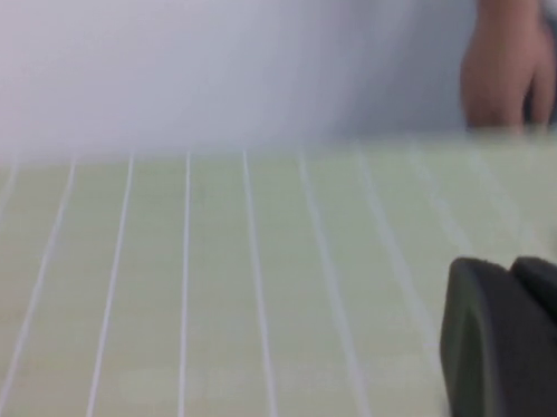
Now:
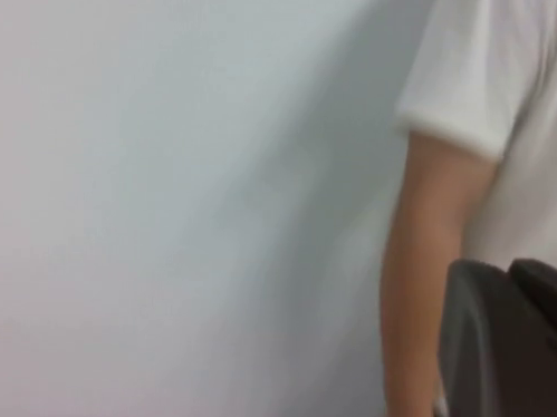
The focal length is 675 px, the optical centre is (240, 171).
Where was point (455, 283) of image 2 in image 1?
on the gripper
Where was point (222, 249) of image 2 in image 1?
out of view
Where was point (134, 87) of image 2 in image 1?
out of view
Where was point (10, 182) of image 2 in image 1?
out of view
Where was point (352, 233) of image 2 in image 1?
out of view
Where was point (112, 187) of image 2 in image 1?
out of view
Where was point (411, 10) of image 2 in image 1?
out of view
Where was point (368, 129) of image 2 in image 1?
out of view
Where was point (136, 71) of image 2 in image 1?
out of view
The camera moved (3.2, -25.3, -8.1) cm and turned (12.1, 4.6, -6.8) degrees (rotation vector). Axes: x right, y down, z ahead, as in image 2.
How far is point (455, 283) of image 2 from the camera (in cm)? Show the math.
Match in image 1: it moves with the camera, so can't triangulate
Depth ≈ 10.9 cm
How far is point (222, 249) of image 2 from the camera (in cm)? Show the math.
Match in image 1: out of view, so can't triangulate
Depth ≈ 70.6 cm
